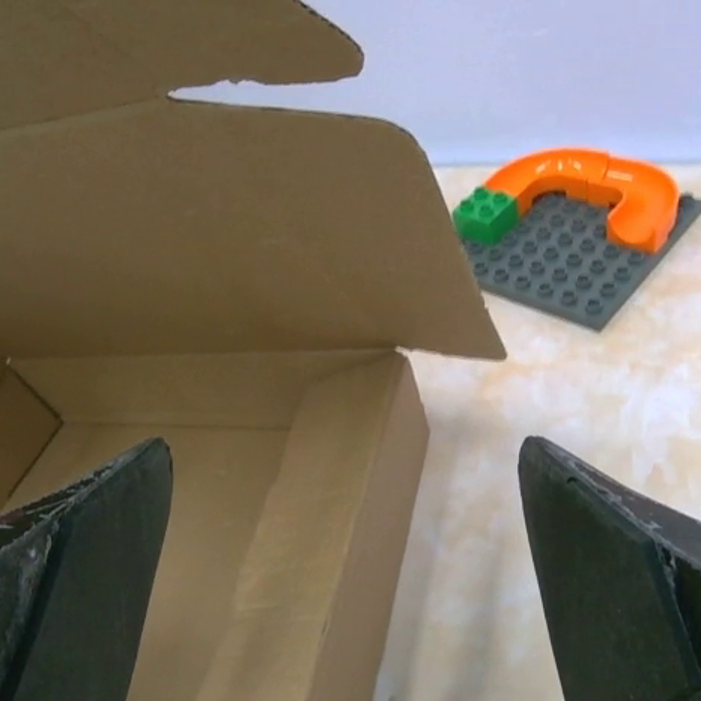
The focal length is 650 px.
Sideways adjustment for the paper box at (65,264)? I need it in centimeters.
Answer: 11.3 centimeters left
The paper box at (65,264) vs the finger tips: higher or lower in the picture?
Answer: Higher
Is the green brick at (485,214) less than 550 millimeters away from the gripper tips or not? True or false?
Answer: True
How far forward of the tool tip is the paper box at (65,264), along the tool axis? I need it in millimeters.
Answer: 114 millimeters
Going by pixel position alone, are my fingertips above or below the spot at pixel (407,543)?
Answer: Above
